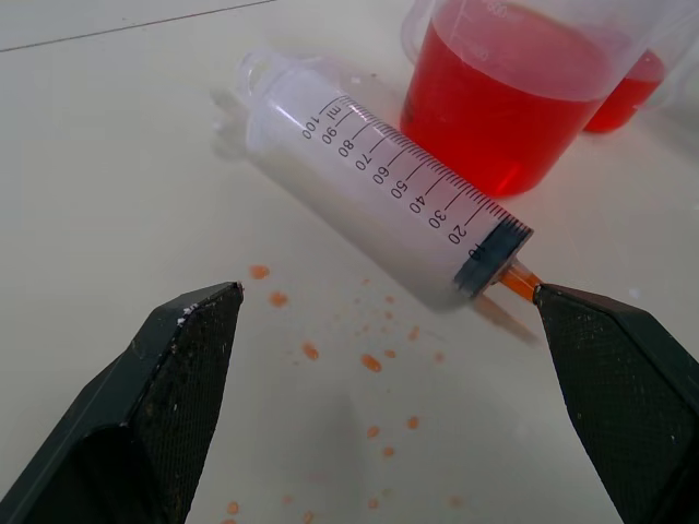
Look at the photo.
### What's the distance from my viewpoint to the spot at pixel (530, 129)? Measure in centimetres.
approx. 17.9cm

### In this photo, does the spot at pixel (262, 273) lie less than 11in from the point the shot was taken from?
yes

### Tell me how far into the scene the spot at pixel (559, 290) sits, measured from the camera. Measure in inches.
approx. 3.6in

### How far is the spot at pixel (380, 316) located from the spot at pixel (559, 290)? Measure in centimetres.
approx. 8.0cm

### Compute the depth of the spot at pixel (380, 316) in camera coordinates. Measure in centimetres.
approx. 16.3cm

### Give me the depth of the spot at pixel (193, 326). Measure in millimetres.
approx. 74mm

